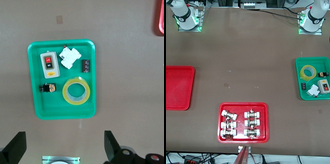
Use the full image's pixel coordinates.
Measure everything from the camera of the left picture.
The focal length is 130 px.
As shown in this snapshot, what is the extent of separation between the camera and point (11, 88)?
1.848 ft

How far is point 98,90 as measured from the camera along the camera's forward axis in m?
0.583

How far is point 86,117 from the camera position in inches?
22.91

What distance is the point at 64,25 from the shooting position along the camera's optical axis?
514mm

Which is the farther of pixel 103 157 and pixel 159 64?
pixel 103 157

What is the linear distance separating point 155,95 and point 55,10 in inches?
21.57

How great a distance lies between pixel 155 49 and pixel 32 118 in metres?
0.611

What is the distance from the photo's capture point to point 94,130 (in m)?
0.631

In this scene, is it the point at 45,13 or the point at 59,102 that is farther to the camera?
the point at 59,102

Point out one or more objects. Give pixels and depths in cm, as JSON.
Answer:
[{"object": "green tray", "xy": [37, 102], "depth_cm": 55.5}]

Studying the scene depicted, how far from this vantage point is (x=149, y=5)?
512 millimetres

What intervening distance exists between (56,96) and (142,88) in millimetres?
378

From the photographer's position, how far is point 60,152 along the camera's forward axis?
2.144 feet

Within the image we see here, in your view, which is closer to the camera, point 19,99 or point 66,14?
point 66,14

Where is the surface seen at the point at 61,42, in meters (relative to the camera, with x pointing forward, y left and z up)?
(0.509, 0.079, 0.154)

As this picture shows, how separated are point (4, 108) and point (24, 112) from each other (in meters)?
0.096

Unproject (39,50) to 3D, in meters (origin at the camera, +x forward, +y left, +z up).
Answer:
(0.530, 0.175, 0.126)

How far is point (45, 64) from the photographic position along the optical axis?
19.51 inches
